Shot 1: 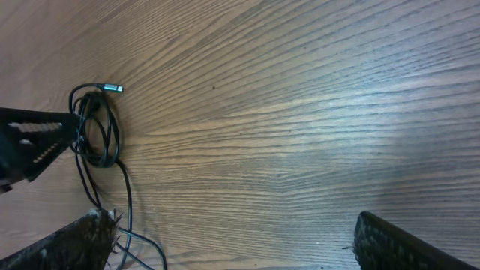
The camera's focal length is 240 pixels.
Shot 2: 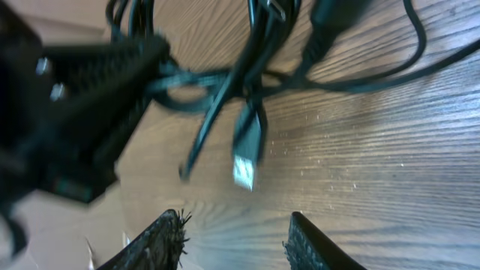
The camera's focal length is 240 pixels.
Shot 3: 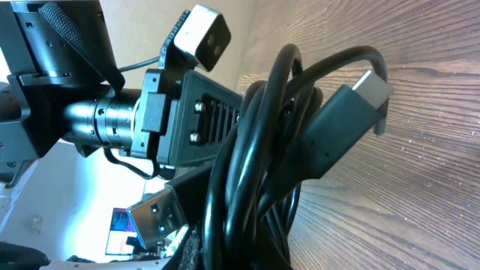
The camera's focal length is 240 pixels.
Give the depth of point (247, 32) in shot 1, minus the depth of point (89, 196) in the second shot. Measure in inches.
5.0
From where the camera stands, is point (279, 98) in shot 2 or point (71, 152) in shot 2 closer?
point (71, 152) in shot 2
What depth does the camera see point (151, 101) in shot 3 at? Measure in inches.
6.4
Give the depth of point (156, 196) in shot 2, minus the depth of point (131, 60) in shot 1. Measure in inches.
8.1
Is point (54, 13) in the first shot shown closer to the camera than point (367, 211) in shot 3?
No
